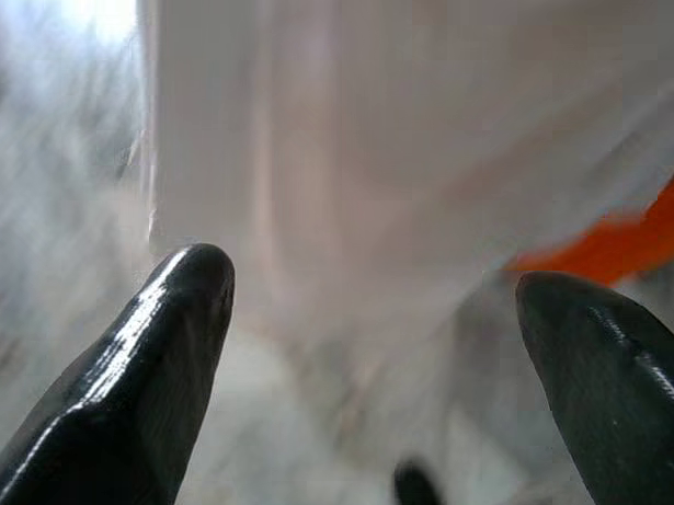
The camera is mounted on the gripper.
From where this photo was taken, how far away is pixel (492, 425)? [cm] Answer: 71.8 cm
Which of these two is further from the camera: pixel (557, 386), pixel (349, 429)? Answer: Pixel (349, 429)
Of pixel (126, 326) and pixel (208, 388), which one is farther from the camera? Answer: Pixel (208, 388)
Can you tell how far pixel (614, 435) is from the camera? [cm] Answer: 6.6 cm
